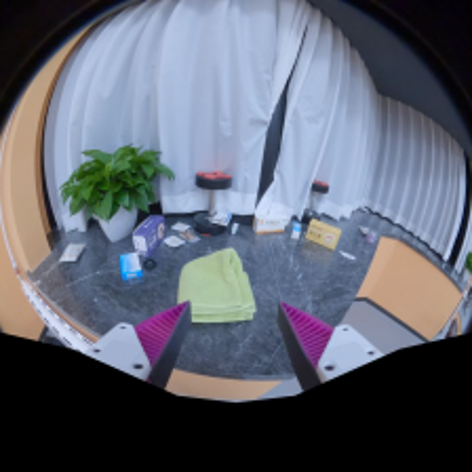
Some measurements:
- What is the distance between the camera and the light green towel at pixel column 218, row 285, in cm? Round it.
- around 48 cm
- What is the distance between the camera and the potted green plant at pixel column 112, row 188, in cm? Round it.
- around 50 cm
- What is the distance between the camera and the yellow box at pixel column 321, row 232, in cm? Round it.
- around 86 cm
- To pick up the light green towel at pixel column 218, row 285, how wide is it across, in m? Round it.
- around 0.19 m
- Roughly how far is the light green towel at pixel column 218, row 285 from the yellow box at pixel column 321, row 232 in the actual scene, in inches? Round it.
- around 25 in
